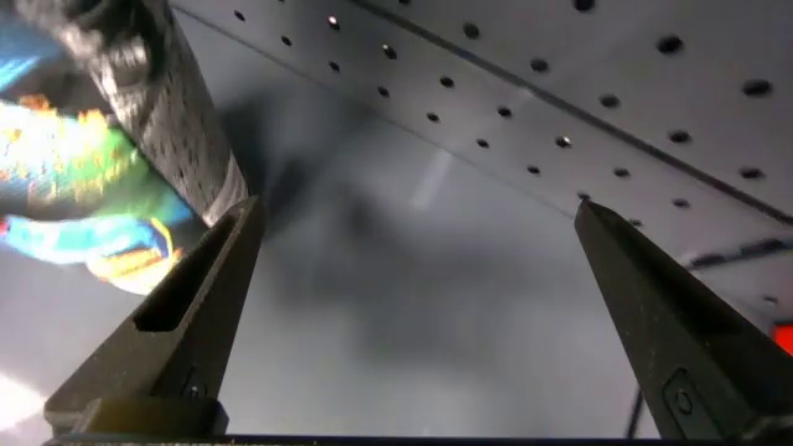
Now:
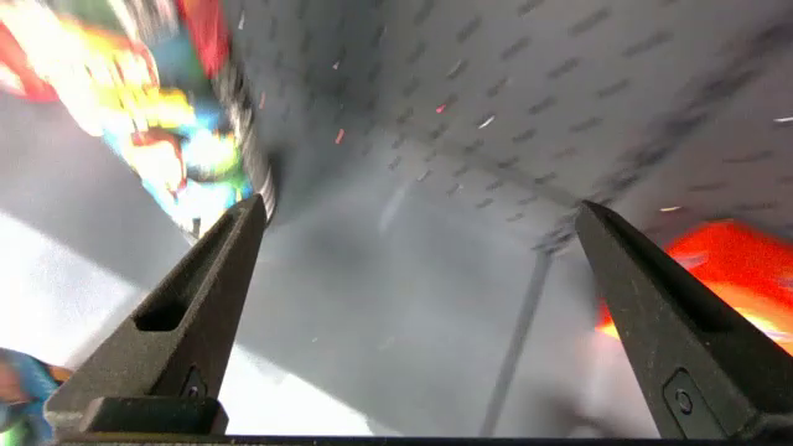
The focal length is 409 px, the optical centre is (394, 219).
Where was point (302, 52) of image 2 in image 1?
out of view
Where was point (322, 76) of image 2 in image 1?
out of view
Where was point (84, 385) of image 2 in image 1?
on the gripper
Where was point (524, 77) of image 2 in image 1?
out of view
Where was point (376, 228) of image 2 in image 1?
[392, 218]
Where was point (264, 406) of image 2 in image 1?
out of view
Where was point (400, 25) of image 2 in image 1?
out of view
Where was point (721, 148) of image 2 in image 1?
out of view
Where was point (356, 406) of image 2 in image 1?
out of view
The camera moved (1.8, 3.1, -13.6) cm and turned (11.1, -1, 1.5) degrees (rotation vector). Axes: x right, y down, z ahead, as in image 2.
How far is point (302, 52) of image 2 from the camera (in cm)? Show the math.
Same point in image 1: out of view, so can't triangulate
Estimated depth ≈ 27.5 cm
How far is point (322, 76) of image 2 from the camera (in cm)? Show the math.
Same point in image 1: out of view, so can't triangulate
Estimated depth ≈ 28.5 cm
